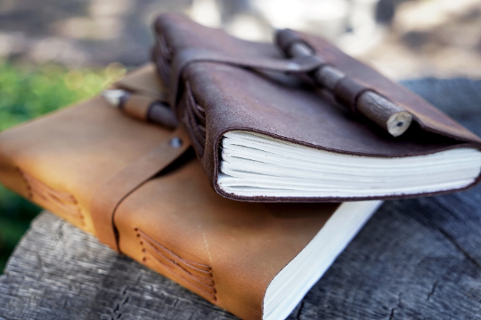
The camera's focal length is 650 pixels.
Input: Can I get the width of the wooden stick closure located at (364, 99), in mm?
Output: 13mm
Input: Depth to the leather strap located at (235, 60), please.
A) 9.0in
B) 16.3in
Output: B
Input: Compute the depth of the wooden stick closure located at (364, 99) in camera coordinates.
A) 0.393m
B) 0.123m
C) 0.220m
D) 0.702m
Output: A
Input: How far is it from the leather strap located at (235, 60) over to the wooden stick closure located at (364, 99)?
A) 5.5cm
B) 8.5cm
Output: B
